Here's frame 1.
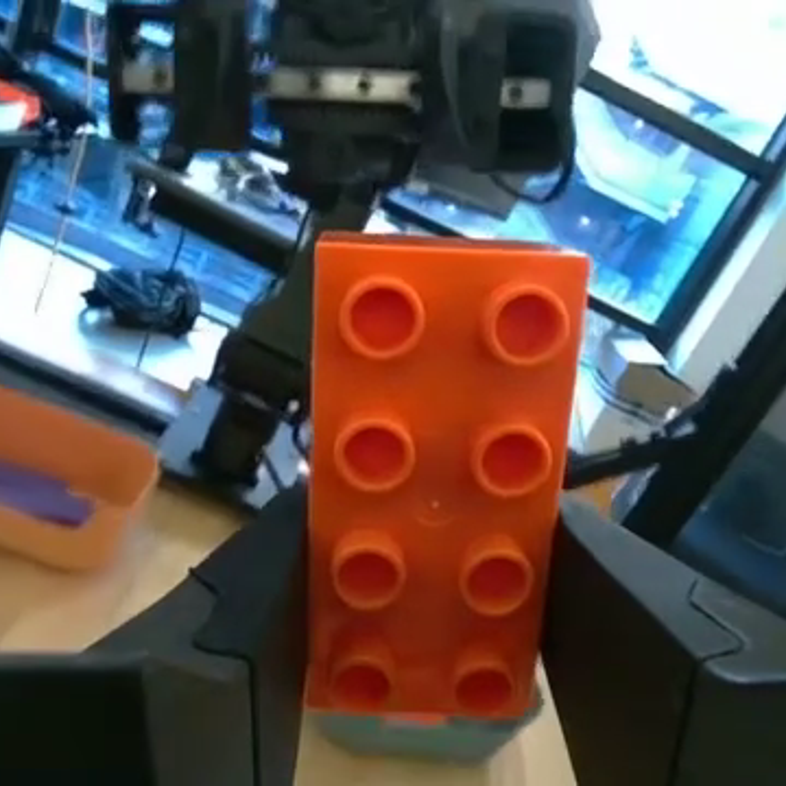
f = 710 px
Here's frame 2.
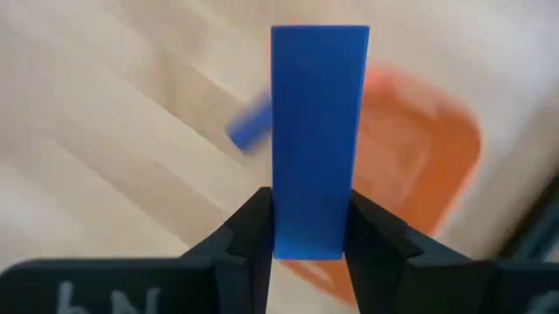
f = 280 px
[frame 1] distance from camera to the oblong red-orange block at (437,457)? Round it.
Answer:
Somewhere near 0.09 metres.
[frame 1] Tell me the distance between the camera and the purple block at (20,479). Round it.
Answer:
I'd say 0.51 metres.
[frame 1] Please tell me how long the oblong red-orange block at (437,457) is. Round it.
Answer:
It comes to about 0.06 metres.
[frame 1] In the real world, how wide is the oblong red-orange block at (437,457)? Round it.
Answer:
Approximately 0.03 metres.
